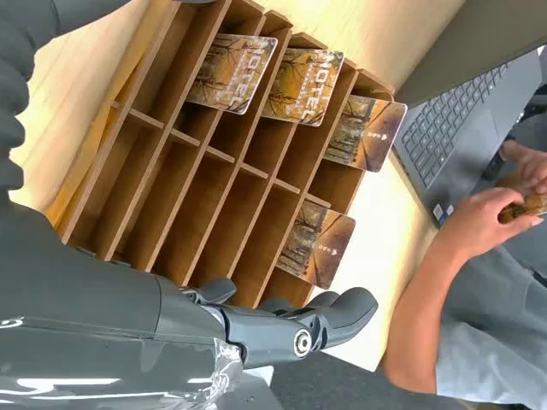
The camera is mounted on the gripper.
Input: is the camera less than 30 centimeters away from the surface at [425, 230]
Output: No.
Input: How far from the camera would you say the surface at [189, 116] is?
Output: ~29.0 centimeters.
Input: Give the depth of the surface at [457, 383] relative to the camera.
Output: ~66.0 centimeters.
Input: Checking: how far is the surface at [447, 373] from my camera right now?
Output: ~66.2 centimeters.
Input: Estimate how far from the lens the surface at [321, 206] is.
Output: ~29.2 centimeters.
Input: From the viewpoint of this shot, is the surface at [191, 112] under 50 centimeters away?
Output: Yes.
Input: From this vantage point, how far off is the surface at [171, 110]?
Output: ~26.0 centimeters.
